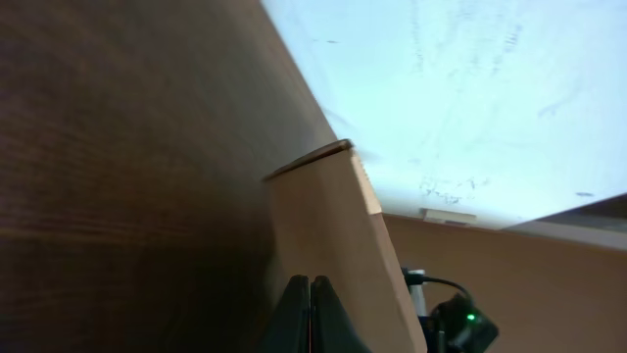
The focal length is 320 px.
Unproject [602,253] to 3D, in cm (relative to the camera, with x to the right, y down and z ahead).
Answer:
(83.2, 22.0, 91.0)

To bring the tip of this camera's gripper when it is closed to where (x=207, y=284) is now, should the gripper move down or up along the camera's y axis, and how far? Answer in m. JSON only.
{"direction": "down", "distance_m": 0.025}

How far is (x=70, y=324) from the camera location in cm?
10.3

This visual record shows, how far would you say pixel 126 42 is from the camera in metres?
0.113

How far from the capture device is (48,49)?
9.0cm

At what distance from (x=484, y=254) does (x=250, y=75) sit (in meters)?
1.012

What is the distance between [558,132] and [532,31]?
157 millimetres

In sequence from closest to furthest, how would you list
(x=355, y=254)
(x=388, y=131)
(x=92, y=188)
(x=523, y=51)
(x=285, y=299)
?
1. (x=285, y=299)
2. (x=92, y=188)
3. (x=355, y=254)
4. (x=523, y=51)
5. (x=388, y=131)

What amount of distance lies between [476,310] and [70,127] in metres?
0.501

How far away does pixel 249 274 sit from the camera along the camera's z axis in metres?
0.218

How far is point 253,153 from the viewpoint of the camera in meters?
0.208

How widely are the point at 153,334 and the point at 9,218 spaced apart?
0.080 meters

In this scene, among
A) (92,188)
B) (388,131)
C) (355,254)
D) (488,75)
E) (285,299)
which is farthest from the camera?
(388,131)

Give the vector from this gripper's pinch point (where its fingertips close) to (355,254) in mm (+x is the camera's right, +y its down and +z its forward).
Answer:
(17, -3, 31)

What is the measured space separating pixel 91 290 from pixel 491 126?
1.075 feet

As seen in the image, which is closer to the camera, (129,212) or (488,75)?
(129,212)

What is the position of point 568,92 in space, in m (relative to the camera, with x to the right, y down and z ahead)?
(0.185, -0.062, 0.230)

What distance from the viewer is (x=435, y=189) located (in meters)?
0.603

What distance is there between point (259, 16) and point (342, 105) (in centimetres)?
14.3

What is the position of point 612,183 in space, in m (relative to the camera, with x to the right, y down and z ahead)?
(0.372, 0.008, 0.393)

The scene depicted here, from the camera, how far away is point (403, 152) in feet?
1.418

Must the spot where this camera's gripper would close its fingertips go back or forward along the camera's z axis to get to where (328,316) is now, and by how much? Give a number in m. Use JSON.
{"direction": "back", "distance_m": 0.028}

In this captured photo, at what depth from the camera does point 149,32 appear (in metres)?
0.121

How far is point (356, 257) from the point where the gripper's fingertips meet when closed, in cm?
3.5

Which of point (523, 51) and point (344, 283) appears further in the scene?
point (523, 51)

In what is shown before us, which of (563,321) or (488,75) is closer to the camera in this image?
(488,75)

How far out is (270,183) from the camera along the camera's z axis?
5.71 inches
